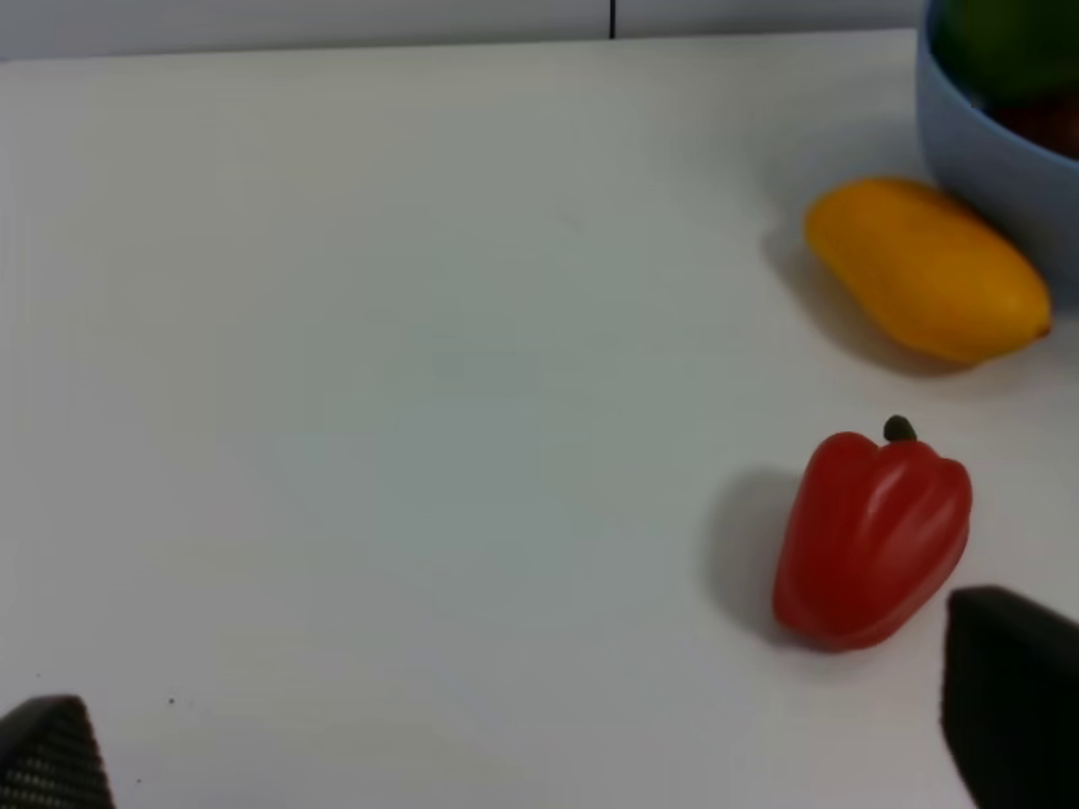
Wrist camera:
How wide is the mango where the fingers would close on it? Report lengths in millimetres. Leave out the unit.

58

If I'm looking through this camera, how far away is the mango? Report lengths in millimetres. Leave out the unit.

397

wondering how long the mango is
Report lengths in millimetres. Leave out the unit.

101

